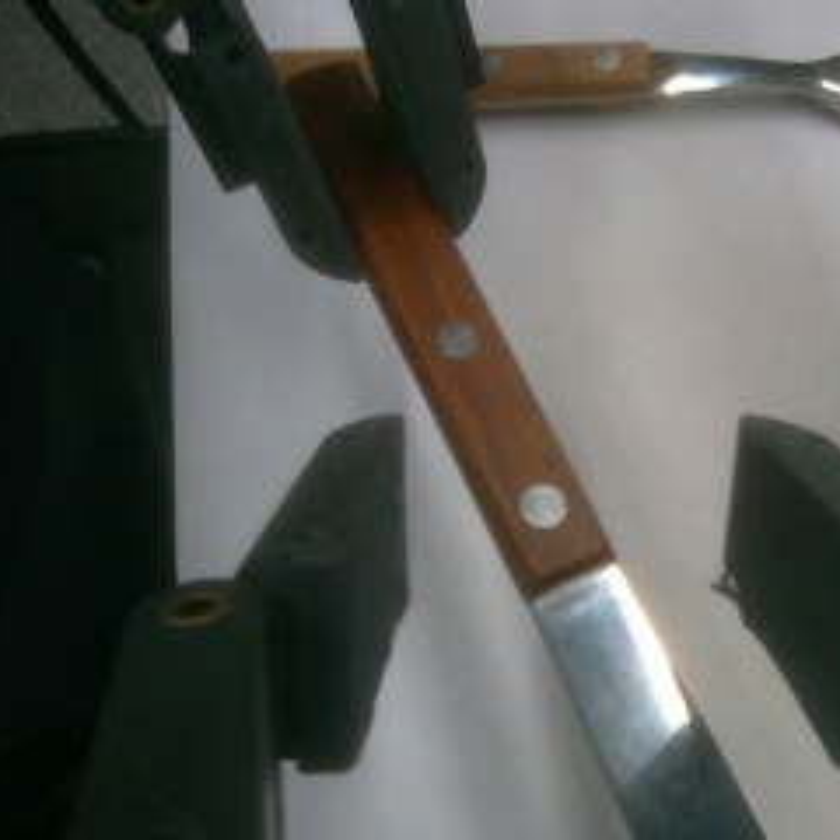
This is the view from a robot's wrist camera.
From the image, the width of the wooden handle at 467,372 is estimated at 0.014 metres.
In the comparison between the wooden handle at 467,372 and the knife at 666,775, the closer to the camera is the knife.
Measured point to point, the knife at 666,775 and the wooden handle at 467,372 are 0.056 metres apart.
